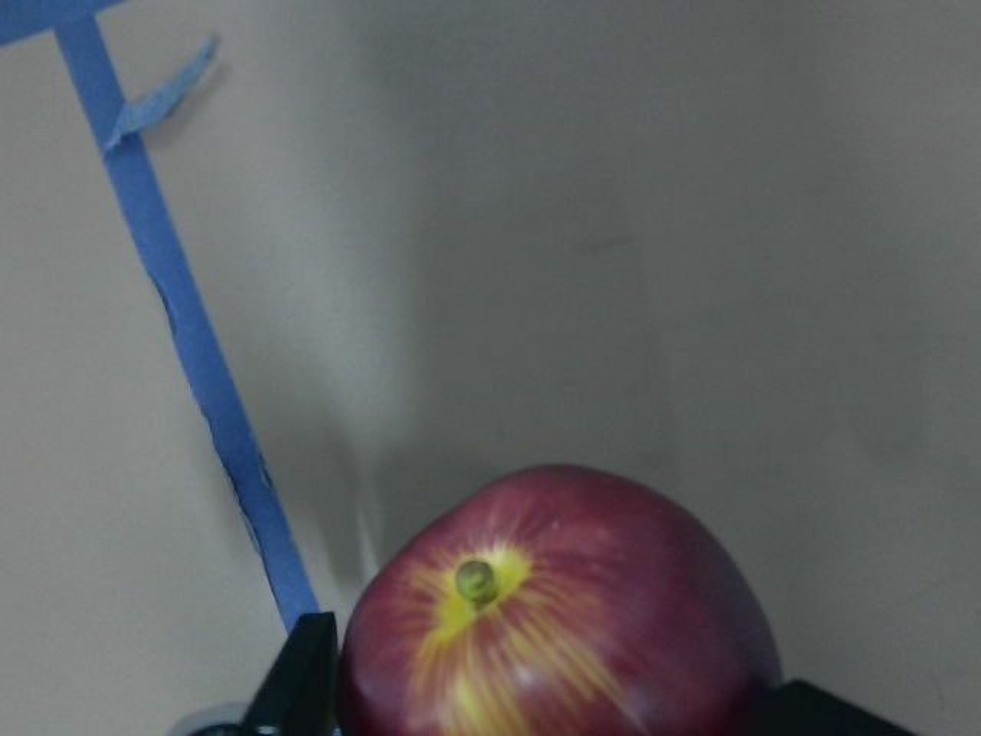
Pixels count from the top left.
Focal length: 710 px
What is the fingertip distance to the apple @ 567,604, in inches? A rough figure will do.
It measures 2 in.
